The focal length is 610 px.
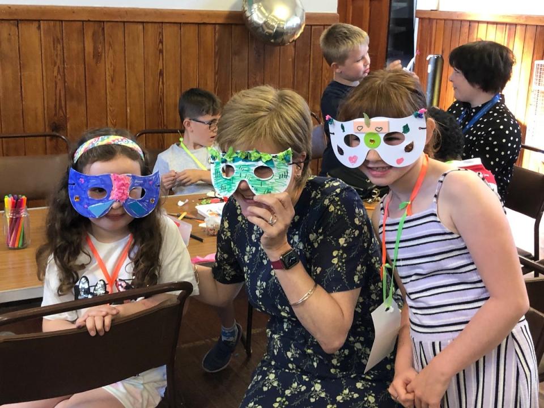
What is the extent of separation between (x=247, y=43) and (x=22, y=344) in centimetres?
354

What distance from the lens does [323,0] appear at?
4.68 metres

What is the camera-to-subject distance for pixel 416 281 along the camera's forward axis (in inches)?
57.1

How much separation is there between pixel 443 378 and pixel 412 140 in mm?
541

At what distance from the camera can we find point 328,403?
1471 mm

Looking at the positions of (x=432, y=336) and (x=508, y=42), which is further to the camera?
(x=508, y=42)

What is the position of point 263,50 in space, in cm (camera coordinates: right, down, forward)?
(-6, -116, 457)

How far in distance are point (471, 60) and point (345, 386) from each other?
6.30 feet

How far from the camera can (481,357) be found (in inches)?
53.7

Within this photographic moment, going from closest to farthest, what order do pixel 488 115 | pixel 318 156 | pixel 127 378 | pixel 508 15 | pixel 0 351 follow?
pixel 0 351 → pixel 127 378 → pixel 488 115 → pixel 318 156 → pixel 508 15

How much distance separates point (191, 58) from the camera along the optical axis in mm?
4336

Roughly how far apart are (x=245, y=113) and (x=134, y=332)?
23.1 inches

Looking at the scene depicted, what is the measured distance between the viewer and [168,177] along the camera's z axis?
288 centimetres

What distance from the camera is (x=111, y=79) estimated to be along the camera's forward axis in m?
4.12

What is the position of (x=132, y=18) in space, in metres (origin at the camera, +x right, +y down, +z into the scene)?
(-0.93, -1.24, 4.05)

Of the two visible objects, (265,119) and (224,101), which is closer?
(265,119)

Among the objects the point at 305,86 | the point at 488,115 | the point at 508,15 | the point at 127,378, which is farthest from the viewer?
the point at 508,15

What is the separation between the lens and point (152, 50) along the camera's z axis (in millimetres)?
4188

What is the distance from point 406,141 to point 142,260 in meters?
0.82

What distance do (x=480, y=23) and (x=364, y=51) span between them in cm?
303

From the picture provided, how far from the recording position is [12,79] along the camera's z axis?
3.84m

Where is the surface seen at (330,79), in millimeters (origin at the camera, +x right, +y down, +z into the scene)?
(468, -1002, 4879)

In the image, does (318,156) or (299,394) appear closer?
(299,394)
